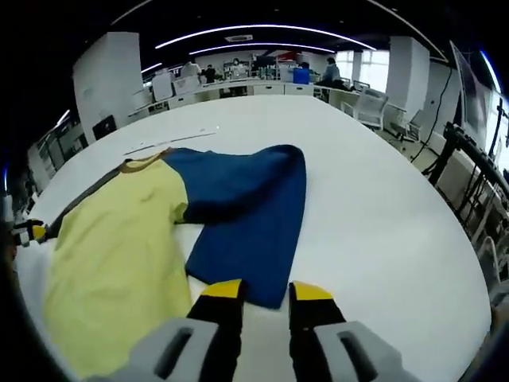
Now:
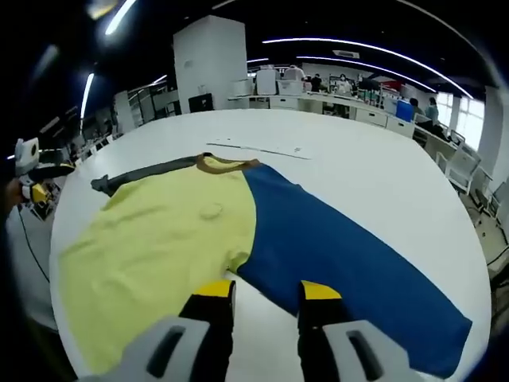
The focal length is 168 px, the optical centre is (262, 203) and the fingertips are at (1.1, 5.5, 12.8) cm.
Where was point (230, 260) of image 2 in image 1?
[173, 212]
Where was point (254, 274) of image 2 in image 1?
[196, 214]
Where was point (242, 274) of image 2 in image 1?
[187, 219]
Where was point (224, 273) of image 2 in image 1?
[174, 228]
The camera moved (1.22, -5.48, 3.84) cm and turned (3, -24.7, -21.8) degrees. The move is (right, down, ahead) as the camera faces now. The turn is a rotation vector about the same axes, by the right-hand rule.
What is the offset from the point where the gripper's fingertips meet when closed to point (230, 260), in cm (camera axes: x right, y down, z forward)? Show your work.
Same point in image 1: (173, 212)
Lens distortion: too large to triangulate
Depth by eye ~ 15.2 cm
Right of the camera ~ -3.1 cm
Down from the camera ~ 5.5 cm
From the fingertips = (right, down, depth) - fingertips = (-3.1, 5.5, 15.2) - (1.1, 5.5, 12.8) = (-4.2, 0.0, 2.4) cm
If I closed now, would that point be between the fingertips? no
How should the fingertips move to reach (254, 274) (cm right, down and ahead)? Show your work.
Same point in image 1: (196, 214)
Lens distortion: too large to triangulate
Depth by eye ~ 14.1 cm
Right of the camera ~ -0.8 cm
Down from the camera ~ 6.3 cm
From the fingertips = (right, down, depth) - fingertips = (-0.8, 6.3, 14.1) - (1.1, 5.5, 12.8) = (-1.9, 0.8, 1.3) cm
If I closed now, would that point be between the fingertips? maybe
